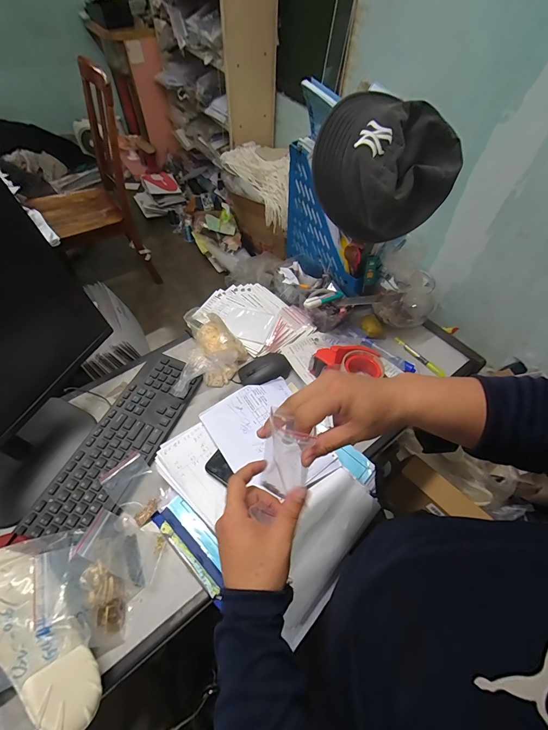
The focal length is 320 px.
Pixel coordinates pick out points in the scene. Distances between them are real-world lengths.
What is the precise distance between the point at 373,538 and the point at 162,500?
13.01 inches

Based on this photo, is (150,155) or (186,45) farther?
(150,155)

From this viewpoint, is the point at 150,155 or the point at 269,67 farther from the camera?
the point at 150,155

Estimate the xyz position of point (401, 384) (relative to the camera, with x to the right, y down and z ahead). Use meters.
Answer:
(0.132, 0.020, 0.327)

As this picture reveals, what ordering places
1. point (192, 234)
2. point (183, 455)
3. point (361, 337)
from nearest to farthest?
point (183, 455) < point (361, 337) < point (192, 234)

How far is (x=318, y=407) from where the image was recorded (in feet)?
0.976

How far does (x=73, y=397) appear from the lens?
24.93 inches

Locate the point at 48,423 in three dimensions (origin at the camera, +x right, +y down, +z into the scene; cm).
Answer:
(-43.1, 11.2, 60.4)

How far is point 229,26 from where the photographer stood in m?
1.295

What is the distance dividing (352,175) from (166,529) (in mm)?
627

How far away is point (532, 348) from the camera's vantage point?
3.897 ft

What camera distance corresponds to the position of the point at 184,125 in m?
2.016

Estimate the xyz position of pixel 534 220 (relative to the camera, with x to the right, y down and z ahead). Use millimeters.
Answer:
(858, -475, 1039)

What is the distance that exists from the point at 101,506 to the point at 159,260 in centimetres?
165.9

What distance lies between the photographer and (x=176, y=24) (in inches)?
57.91

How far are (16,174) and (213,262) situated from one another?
1.250m

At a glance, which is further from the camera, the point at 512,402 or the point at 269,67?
the point at 269,67

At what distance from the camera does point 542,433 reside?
298 mm

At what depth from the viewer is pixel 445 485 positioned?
88.8 cm

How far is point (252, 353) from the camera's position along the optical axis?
0.697m

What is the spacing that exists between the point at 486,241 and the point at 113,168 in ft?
5.355

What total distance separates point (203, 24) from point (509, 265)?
157.0cm

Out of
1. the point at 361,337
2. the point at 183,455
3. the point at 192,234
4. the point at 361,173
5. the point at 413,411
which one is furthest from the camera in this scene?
the point at 192,234
